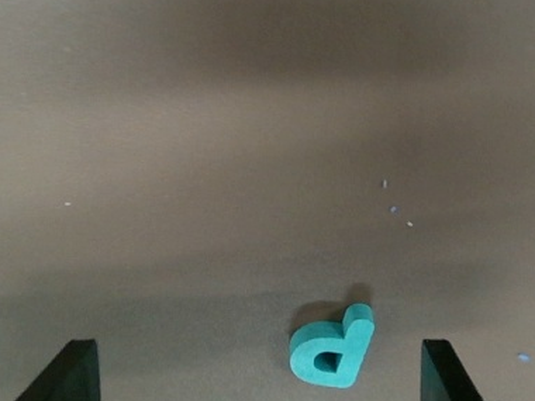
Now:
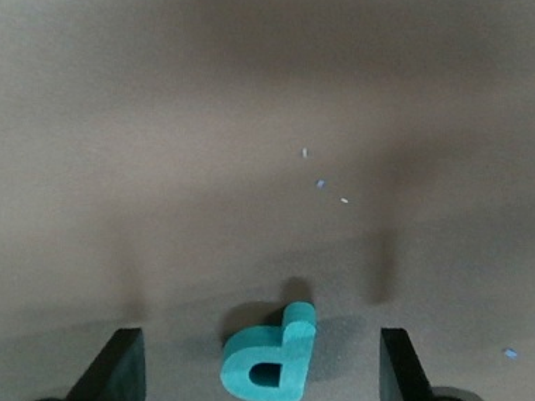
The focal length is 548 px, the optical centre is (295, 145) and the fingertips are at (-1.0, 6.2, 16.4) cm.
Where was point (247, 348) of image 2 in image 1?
[315, 338]
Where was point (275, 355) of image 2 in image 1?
[338, 346]
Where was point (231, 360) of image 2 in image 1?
[301, 348]
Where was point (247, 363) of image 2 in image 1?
[313, 351]
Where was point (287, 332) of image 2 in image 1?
[351, 328]
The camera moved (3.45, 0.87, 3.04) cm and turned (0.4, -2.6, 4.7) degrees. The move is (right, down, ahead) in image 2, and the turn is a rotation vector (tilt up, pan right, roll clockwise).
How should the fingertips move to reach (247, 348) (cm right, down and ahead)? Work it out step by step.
In image 1: (315, 338)
Lens distortion: small
With the camera's turn undone = (315, 338) rotated by (-0.4, 2.6, -4.7) degrees = (356, 340)
Disparity in x = 356 − 247 = 109 px
Pixels from centre = 356 − 295 = 61 px
Depth = (focal length × move right − pixels from centre × move ahead) ÷ disparity = (548 × 3.45 − 61 × 3.04) ÷ 109 = (1890.6 − 185.44) ÷ 109 = 1705.16 ÷ 109 = 15.6 cm
Right of the camera = (x − centre x) × depth ÷ focal length = (247 − 295) × 15.6 ÷ 548 = -1.4 cm
Down from the camera = (y − centre y) × depth ÷ focal length = (348 − 145) × 15.6 ÷ 548 = 5.8 cm
Offset = (right, down, depth) − fingertips = (-1.4, 5.8, 15.6) − (-1.0, 6.2, 16.4) = (-0.4, -0.4, -0.8) cm
Between the fingers? yes
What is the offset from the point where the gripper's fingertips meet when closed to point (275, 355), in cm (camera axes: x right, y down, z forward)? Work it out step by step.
In image 1: (338, 346)
Lens distortion: small
With the camera's turn undone = (338, 346) rotated by (-0.4, 2.6, -4.7) degrees = (380, 346)
Disparity in x = 380 − 275 = 105 px
Pixels from centre = 380 − 295 = 85 px
Depth = (focal length × move right − pixels from centre × move ahead) ÷ disparity = (548 × 3.45 − 85 × 3.04) ÷ 105 = (1890.6 − 258.4) ÷ 105 = 1632.2 ÷ 105 = 15.5 cm
Right of the camera = (x − centre x) × depth ÷ focal length = (275 − 295) × 15.5 ÷ 548 = -0.6 cm
Down from the camera = (y − centre y) × depth ÷ focal length = (355 − 145) × 15.5 ÷ 548 = 5.9 cm
Offset = (right, down, depth) − fingertips = (-0.6, 5.9, 15.5) − (-1.0, 6.2, 16.4) = (0.4, -0.3, -0.9) cm
Between the fingers? yes
